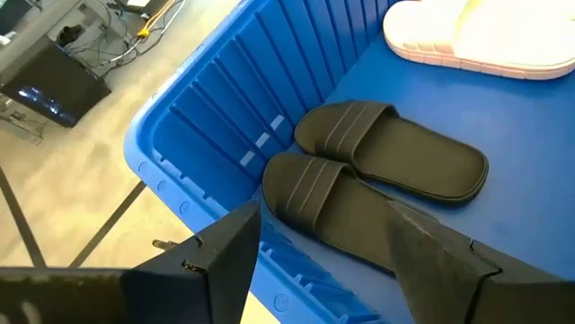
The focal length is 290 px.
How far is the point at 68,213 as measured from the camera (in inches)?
71.92

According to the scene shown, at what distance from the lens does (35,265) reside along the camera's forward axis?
5.653ft

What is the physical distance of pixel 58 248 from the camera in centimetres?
171.8

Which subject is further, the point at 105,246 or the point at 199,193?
the point at 105,246

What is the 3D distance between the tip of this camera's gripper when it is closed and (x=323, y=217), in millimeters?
233

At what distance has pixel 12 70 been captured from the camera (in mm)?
1896

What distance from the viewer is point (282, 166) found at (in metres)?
0.38

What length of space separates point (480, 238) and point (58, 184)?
8.112 ft

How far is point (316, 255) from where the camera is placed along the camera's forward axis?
1.147ft

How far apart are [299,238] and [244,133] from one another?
14.7 centimetres

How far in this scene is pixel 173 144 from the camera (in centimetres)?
28.8

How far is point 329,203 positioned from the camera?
34.2cm

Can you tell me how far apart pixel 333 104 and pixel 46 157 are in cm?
262.9

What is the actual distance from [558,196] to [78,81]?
8.832 feet

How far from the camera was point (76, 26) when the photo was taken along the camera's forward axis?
2.36m

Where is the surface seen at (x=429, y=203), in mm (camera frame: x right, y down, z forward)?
(157, 44, 328)

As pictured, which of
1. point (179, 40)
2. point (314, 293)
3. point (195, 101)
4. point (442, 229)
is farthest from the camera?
point (179, 40)

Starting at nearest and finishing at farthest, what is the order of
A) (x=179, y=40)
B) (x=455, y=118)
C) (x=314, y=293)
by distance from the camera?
1. (x=314, y=293)
2. (x=455, y=118)
3. (x=179, y=40)

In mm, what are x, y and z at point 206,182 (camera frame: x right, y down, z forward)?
(-96, 20, 332)

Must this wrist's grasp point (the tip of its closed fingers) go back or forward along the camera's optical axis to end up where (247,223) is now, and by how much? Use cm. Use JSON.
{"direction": "back", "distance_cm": 2.3}

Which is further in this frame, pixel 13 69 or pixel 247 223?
pixel 13 69

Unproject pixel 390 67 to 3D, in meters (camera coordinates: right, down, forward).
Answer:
(0.152, -0.149, 0.440)

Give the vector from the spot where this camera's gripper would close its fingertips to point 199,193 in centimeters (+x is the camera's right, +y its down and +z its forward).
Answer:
(-7.8, 0.2, 10.8)

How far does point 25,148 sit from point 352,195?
118.51 inches

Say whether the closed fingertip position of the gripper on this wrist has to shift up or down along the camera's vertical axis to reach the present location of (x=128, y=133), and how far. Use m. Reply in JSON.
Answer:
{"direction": "up", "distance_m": 0.048}

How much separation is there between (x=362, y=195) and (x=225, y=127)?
0.17 metres

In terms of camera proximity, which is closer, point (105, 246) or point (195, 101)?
point (195, 101)
